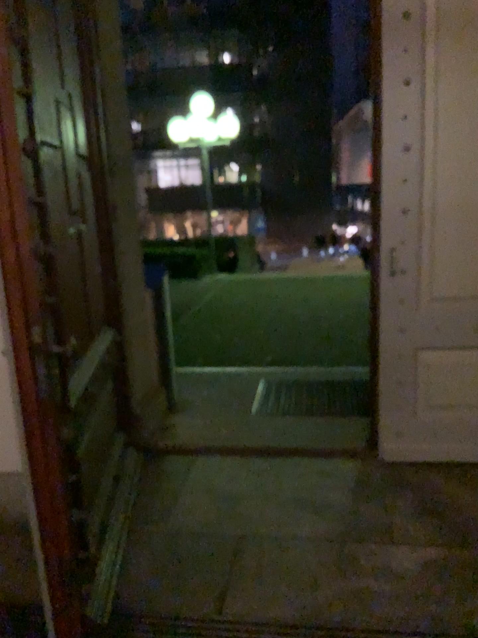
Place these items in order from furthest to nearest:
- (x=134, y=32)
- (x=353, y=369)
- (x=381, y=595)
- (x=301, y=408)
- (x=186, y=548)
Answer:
1. (x=353, y=369)
2. (x=301, y=408)
3. (x=134, y=32)
4. (x=186, y=548)
5. (x=381, y=595)

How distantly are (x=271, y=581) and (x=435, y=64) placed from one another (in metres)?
2.42

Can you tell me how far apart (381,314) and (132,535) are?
1.66m

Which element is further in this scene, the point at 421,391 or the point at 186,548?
the point at 421,391

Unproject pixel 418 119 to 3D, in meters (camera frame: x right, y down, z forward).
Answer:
(0.88, -0.94, 2.63)

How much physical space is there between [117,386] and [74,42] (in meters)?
1.83

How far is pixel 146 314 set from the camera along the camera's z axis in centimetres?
362

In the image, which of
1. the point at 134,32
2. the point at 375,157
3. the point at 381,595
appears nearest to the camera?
the point at 381,595

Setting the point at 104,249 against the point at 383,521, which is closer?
the point at 383,521

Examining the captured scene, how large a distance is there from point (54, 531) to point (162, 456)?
56.6 inches

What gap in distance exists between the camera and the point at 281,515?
2.55 meters

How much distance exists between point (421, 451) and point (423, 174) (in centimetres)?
148

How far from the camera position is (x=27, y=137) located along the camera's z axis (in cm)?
165

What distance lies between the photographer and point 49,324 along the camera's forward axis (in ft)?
5.67

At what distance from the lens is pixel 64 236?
6.38 feet

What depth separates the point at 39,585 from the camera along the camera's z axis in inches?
71.3

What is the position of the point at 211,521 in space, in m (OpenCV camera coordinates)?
(-0.12, 0.98, 2.54)

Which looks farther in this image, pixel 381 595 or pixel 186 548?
pixel 186 548

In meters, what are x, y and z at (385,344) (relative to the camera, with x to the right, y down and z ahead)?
(0.79, 0.17, 2.89)

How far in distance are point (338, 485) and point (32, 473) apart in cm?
162

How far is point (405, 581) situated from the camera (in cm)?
210

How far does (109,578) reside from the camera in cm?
215

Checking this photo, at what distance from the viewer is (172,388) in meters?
4.34
